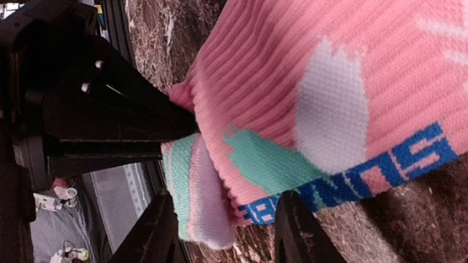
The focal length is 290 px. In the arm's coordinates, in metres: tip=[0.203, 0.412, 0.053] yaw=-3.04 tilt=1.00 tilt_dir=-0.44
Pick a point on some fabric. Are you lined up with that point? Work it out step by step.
Fabric: pixel (343, 77)
Where the gripper would land, going straight down: (286, 185)
Gap right in the image ~ 0.021 m
Gap up in the image ~ 0.038 m
Image right, in the arm's axes = (cos(yaw), sin(yaw)) = (cos(-3.04), sin(-3.04)) = (-0.995, -0.101)
Image up, in the arm's axes = (-sin(yaw), cos(yaw)) = (0.101, -0.995)
Move = gap right * image right + gap up * image up = 0.021 * (-0.995, -0.101) + 0.038 * (0.101, -0.995) = (-0.017, -0.040) m
New position = tip + move = (0.203, 0.412) + (-0.017, -0.040) = (0.186, 0.372) m
Length of the move = sqrt((-0.017)**2 + (-0.040)**2) = 0.043 m
Lined up (within 0.02 m)? 0.043 >= 0.02, so no
